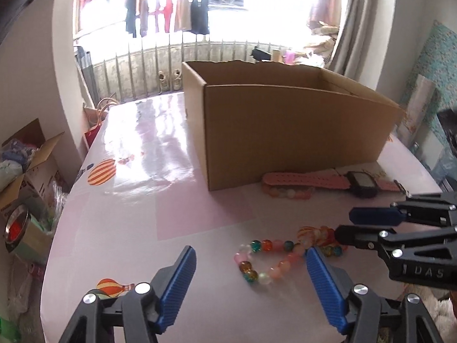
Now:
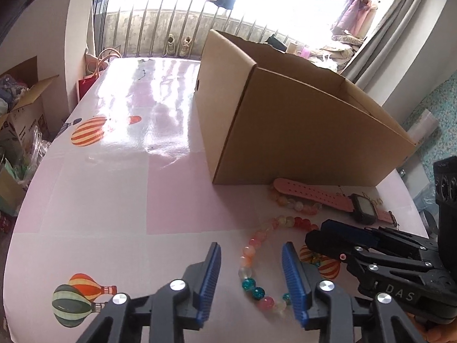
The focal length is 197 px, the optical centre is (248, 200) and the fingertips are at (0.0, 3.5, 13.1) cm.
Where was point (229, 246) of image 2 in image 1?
[228, 240]
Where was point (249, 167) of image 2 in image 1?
[235, 170]
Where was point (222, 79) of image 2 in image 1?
[194, 104]
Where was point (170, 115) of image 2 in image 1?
[168, 144]
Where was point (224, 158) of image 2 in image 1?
[210, 169]
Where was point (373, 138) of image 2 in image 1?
[359, 115]
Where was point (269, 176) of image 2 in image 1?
[257, 174]
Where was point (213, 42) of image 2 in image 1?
[184, 74]
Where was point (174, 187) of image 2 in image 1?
[178, 200]
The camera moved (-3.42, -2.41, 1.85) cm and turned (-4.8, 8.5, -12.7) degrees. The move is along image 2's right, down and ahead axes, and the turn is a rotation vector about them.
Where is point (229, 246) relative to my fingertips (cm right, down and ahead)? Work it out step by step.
In image 1: (228, 240)
Lens distortion: small
With the camera's turn undone = (228, 240) rotated by (4.8, -8.5, 12.7) degrees = (192, 215)
Shift in x = 192 - 229 = -37 px
Pixels from centre = 192 - 248 = -56 px
Depth = (focal length * move right - pixels from centre * move ahead) / shift = (197 * (-3.42) - (-56) * 1.85) / (-37) = (-673.74 - (-103.6)) / (-37) = -570.14 / (-37) = 15.4 cm
Right of the camera = (x - centre x) * depth / focal length = (229 - 248) * 15.4 / 197 = -1.5 cm
Down from the camera = (y - centre y) * depth / focal length = (246 - 200) * 15.4 / 197 = 3.6 cm
Offset = (right, down, depth) - fingertips = (-1.5, 3.6, 15.4) - (0.0, 3.5, 13.1) = (-1.5, 0.1, 2.3) cm
Would closing now pinch that exact spot? no
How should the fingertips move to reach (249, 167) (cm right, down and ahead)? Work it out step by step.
In image 1: (235, 170)
Lens distortion: small
With the camera's turn undone = (235, 170) rotated by (4.8, -8.5, 12.7) degrees = (214, 147)
Shift in x = 214 - 249 = -35 px
Pixels from centre = 214 - 248 = -34 px
Depth = (focal length * move right - pixels from centre * move ahead) / shift = (197 * (-3.42) - (-34) * 1.85) / (-35) = (-673.74 - (-62.9)) / (-35) = -610.84 / (-35) = 17.5 cm
Right of the camera = (x - centre x) * depth / focal length = (249 - 248) * 17.5 / 197 = 0.1 cm
Down from the camera = (y - centre y) * depth / focal length = (167 - 200) * 17.5 / 197 = -2.9 cm
Offset = (right, down, depth) - fingertips = (0.1, -2.9, 17.5) - (0.0, 3.5, 13.1) = (0.1, -6.4, 4.4) cm
Would closing now pinch that exact spot? no
